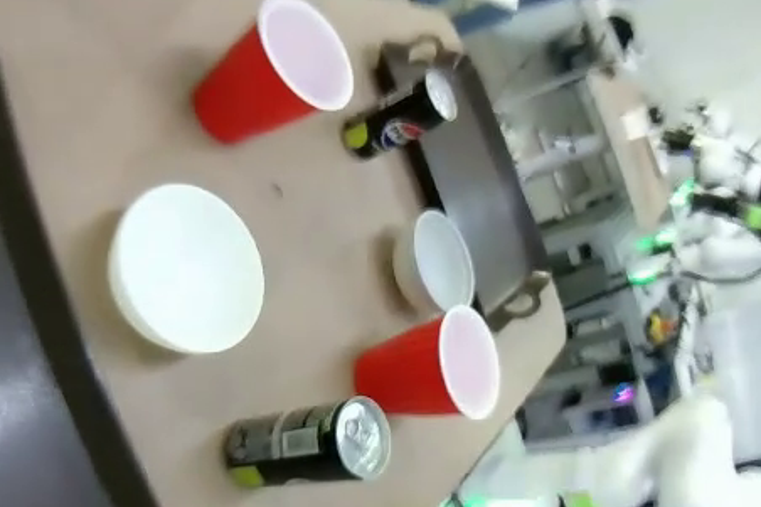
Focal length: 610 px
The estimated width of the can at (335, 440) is 1.9 inches.
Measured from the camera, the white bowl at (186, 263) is 16.2 inches away.
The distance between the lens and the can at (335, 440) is 14.8 inches.
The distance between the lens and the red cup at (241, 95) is 17.9 inches.
